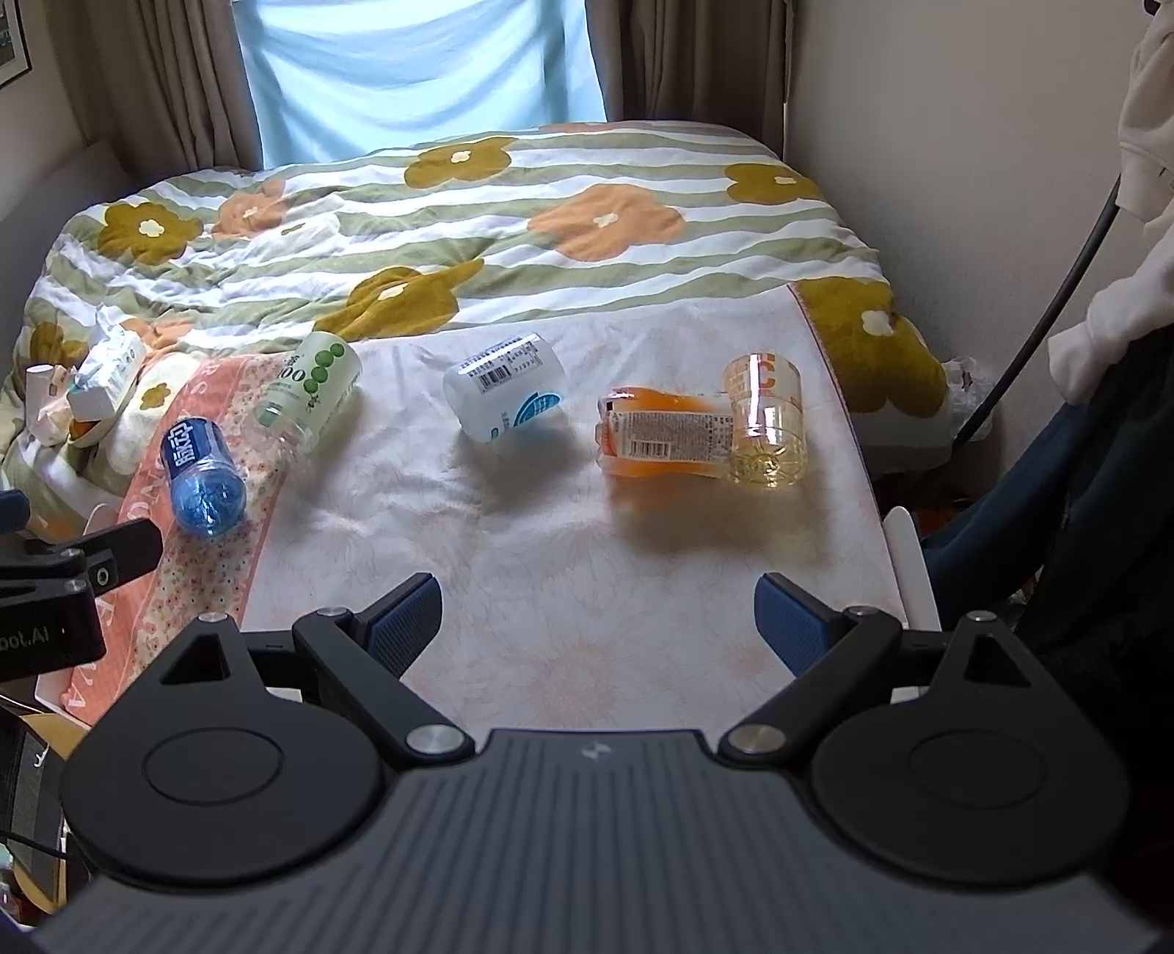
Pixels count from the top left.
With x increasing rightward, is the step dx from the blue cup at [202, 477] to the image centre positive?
Yes
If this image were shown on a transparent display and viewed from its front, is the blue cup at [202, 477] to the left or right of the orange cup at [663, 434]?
Left
